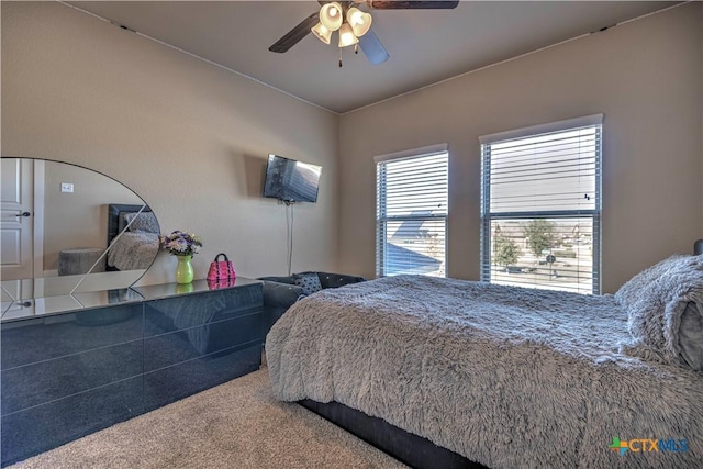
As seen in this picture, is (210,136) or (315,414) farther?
(210,136)

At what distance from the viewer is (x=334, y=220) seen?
13.8 feet

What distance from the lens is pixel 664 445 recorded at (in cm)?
90

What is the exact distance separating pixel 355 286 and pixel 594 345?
143 centimetres

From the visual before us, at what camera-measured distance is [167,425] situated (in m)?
1.79

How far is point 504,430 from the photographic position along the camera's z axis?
1120 mm

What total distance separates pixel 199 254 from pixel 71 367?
1.29m

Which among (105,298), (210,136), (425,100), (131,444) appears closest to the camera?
(131,444)

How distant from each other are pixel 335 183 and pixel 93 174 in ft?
8.52

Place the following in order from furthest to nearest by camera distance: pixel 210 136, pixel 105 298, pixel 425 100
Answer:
pixel 425 100, pixel 210 136, pixel 105 298

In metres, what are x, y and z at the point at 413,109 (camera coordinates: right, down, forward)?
(0.72, -1.45, 3.52)

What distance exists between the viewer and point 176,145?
2682 mm

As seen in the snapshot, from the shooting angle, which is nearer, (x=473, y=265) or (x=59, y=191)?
(x=59, y=191)

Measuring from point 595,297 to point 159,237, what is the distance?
10.8 ft

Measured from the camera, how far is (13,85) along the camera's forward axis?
6.38 feet

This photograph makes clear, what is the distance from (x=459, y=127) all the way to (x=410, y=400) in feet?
9.02

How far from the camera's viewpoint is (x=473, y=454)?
3.91 feet

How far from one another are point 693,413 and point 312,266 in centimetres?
337

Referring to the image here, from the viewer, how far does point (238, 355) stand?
246 centimetres

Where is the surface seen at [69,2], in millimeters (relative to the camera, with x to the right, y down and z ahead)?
(-1969, -1620, 2131)

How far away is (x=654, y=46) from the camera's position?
2262 millimetres

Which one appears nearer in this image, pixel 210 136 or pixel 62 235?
pixel 62 235

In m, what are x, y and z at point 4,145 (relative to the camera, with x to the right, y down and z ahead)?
(-2.18, -0.56, 1.92)
